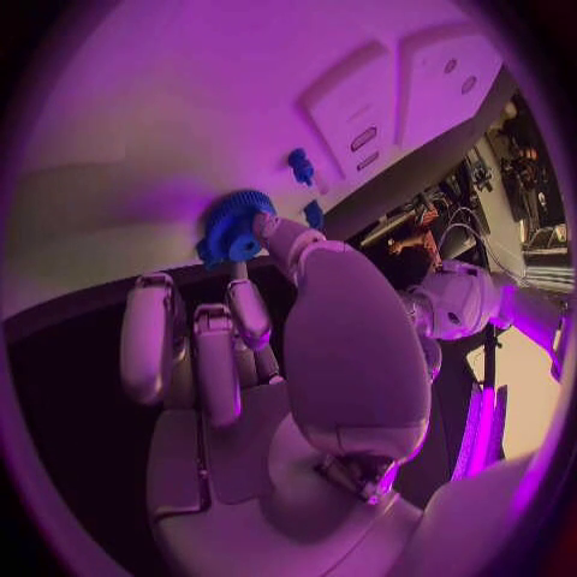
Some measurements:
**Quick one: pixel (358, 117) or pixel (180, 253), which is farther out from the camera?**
pixel (180, 253)

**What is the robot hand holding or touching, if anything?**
Its fingertips are touching a round blue part with a ridged edge.

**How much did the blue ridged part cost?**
I can't tell from the photo.

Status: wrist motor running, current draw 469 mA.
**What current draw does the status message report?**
469 mA

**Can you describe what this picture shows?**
A robot hand under purple light reaches for a ridged round blue part by a pale surface, with a cluttered area in the background on the right.

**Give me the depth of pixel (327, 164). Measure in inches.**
4.9in

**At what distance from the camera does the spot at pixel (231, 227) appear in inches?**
4.7in

